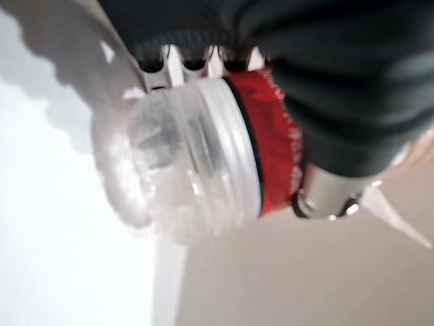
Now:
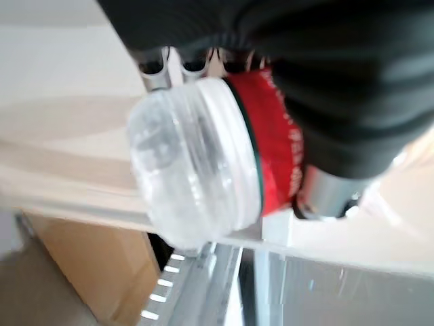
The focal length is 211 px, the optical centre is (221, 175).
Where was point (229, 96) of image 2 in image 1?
moved
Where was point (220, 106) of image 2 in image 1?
moved
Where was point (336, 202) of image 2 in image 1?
on the gripper
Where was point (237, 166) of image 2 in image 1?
moved
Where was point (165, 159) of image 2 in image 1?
moved
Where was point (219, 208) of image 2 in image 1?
moved
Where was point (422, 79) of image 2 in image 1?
on the gripper
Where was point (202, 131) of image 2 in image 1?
moved
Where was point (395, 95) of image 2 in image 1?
on the gripper
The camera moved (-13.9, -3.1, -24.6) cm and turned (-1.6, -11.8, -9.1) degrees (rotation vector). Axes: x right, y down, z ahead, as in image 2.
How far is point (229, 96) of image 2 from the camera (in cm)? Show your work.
Same point in image 1: it moved, so can't triangulate
Estimated depth: about 8.4 cm
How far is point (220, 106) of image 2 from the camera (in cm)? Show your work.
Same point in image 1: it moved, so can't triangulate
Estimated depth: about 8.2 cm
